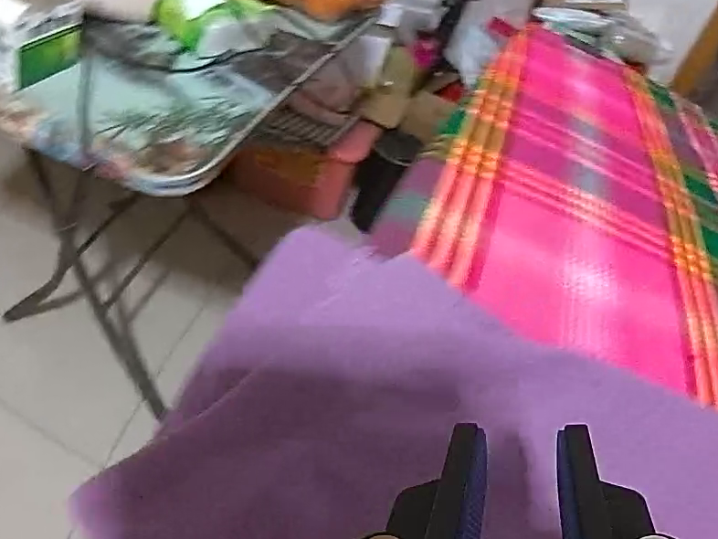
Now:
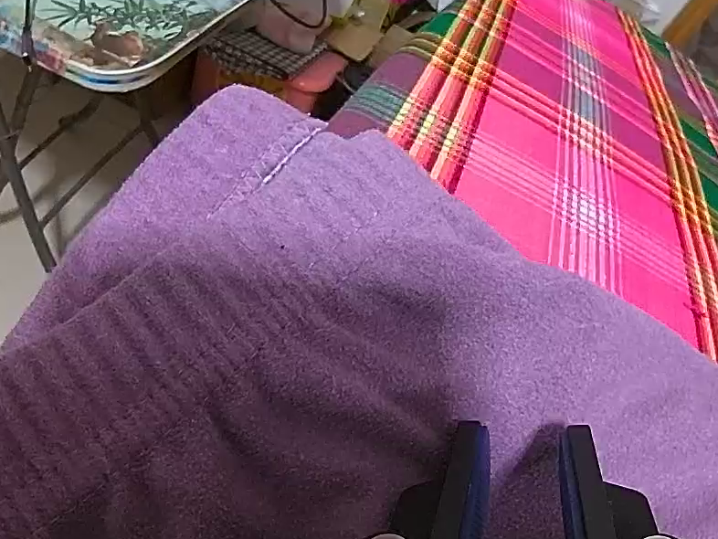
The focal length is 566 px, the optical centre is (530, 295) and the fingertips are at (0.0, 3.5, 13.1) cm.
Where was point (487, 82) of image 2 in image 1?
[498, 174]
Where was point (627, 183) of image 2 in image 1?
[627, 248]
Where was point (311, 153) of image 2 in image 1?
[358, 276]
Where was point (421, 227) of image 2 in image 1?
[444, 323]
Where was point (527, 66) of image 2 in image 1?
[534, 151]
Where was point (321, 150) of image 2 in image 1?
[364, 273]
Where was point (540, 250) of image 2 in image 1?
[548, 327]
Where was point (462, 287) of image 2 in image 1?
[477, 365]
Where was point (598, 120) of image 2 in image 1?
[601, 191]
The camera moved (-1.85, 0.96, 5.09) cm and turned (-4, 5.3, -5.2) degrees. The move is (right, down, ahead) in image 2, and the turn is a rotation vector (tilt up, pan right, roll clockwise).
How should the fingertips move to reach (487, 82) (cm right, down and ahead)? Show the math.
In image 1: (498, 174)
Lens distortion: too large to triangulate
Depth ~ 25.9 cm
Right of the camera ~ -2.1 cm
Down from the camera ~ -10.3 cm
From the fingertips = (right, down, depth) - fingertips = (-2.1, -10.3, 25.9) - (0.0, 3.5, 13.1) = (-2.1, -13.8, 12.8) cm
If I closed now, would that point be between the fingertips? no
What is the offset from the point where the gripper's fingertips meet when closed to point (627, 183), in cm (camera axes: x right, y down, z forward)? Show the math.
In image 1: (627, 248)
Lens distortion: small
Corrected for the turn = (627, 248) rotated by (4, -5.3, 5.2) degrees = (580, 215)
Disparity in x = 580 - 627 = -47 px
Pixels from centre = 580 - 530 = 50 px
Depth = (focal length * move right - pixels from centre * move ahead) / disparity = (566 * (-1.85) - 50 * 5.09) / (-47) = (-1047.1 - 254.5) / (-47) = -1301.6 / (-47) = 27.7 cm
Right of the camera = (x - centre x) * depth / focal length = (627 - 530) * 27.7 / 566 = 4.7 cm
Down from the camera = (y - centre y) * depth / focal length = (183 - 295) * 27.7 / 566 = -5.5 cm
From the fingertips = (right, down, depth) - fingertips = (4.7, -5.5, 27.7) - (0.0, 3.5, 13.1) = (4.7, -9.0, 14.6) cm
If I closed now, would that point be between the fingertips? no
